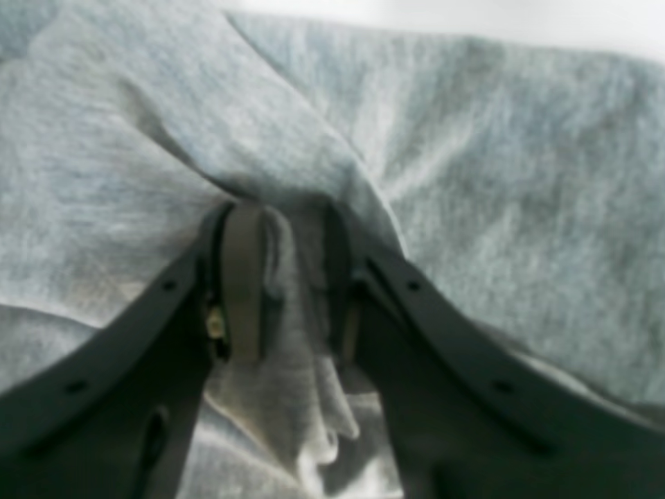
### i need the depth for the surface at x=55, y=279
Measure in cm. Answer in a sentence.
The range from the camera to the surface at x=55, y=279 is 10.7 cm.

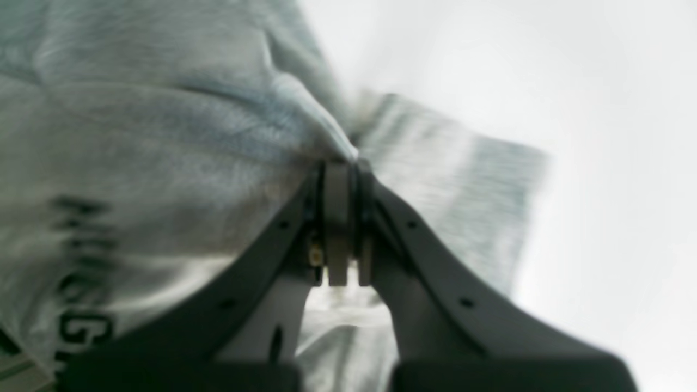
### i need the depth for the surface at x=474, y=99
Measure in cm. Answer in a sentence.
The range from the camera to the surface at x=474, y=99 is 20.0 cm.

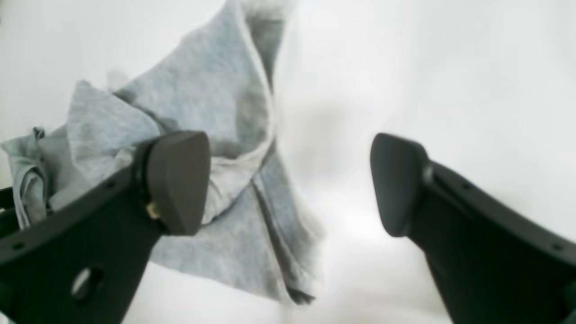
### i need the depth for the surface at x=526, y=206
Measure in cm. Answer in a sentence.
The range from the camera to the surface at x=526, y=206 is 10.7 cm.

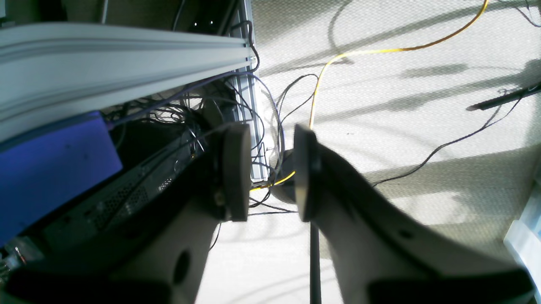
### i need the depth for the surface at x=444, y=123
Measure in cm. Answer in a sentence.
The range from the camera to the surface at x=444, y=123 is 47.2 cm.

